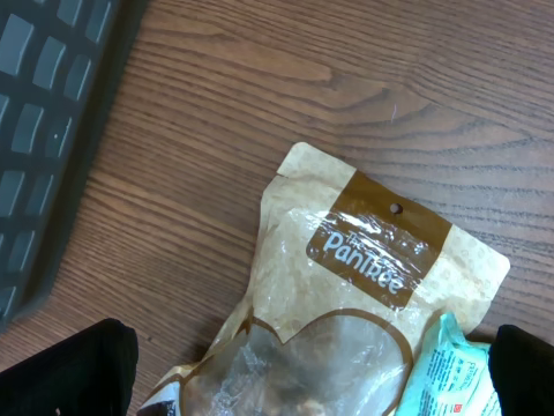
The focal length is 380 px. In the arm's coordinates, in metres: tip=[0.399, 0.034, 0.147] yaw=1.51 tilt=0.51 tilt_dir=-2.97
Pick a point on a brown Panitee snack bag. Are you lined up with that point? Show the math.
Brown Panitee snack bag: pixel (366, 266)
Going straight down, the gripper lands at: (335, 274)
Gap right in the picture ~ 0.019 m
Gap up in the picture ~ 0.005 m
Picture right, in the arm's axes = (cos(yaw), sin(yaw)) = (cos(1.51), sin(1.51)) = (0.061, 0.998)
Picture up, in the arm's axes = (-sin(yaw), cos(yaw)) = (-0.998, 0.061)
Move = gap right * picture right + gap up * picture up = 0.019 * (0.061, 0.998) + 0.005 * (-0.998, 0.061) = (-0.004, 0.019) m
Target = tip + move = (0.399, 0.034) + (-0.004, 0.019) = (0.395, 0.053) m
Distance to move = sqrt((-0.004)**2 + 0.019**2) = 0.019 m
Lined up (within 0.02 m)? 0.019 < 0.02, so yes
